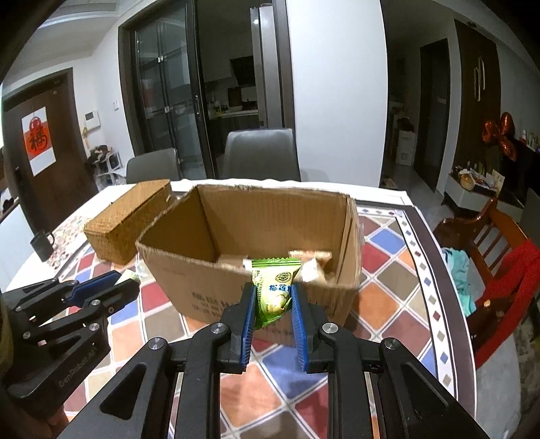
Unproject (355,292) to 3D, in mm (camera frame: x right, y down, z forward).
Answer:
(63, 45, 145)

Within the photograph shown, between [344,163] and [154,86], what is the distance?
1.75 meters

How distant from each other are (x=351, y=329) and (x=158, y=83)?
2.08 metres

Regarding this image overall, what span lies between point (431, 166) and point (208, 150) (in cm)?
279.4

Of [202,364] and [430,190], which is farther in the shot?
[430,190]

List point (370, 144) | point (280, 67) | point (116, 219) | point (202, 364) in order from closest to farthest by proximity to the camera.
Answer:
point (202, 364) → point (116, 219) → point (280, 67) → point (370, 144)

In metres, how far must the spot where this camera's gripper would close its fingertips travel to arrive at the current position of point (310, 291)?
0.04

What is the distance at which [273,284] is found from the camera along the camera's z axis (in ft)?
0.39

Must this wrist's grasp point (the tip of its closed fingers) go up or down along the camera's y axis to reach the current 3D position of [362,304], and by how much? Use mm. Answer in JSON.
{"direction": "down", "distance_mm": 73}

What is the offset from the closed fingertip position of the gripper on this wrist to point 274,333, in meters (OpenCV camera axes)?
(0.001, 0.080, 0.092)

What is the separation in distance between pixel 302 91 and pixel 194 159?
1120mm

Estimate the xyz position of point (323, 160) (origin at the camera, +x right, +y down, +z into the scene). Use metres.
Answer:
(0.340, -0.488, 1.320)

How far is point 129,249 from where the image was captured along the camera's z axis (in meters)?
0.40

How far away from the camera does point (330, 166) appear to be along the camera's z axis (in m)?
1.33

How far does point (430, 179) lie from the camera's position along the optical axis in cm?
219.4

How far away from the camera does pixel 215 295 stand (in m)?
0.20

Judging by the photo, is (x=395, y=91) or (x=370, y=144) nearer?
(x=370, y=144)

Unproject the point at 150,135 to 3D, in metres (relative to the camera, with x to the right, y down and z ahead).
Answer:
(-1.206, -0.949, 1.620)

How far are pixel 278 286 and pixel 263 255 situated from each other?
0.780ft

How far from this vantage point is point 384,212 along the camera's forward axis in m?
0.49

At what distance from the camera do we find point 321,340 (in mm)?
75

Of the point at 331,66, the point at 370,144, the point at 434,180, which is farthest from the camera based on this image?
the point at 434,180

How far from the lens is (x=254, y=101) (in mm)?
3150

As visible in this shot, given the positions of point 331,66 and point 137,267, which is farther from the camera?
point 331,66

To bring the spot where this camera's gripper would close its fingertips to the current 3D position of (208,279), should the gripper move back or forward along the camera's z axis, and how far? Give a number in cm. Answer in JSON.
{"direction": "forward", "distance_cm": 5.5}

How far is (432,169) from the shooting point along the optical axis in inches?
84.21

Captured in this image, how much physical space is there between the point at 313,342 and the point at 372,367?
0.090 feet
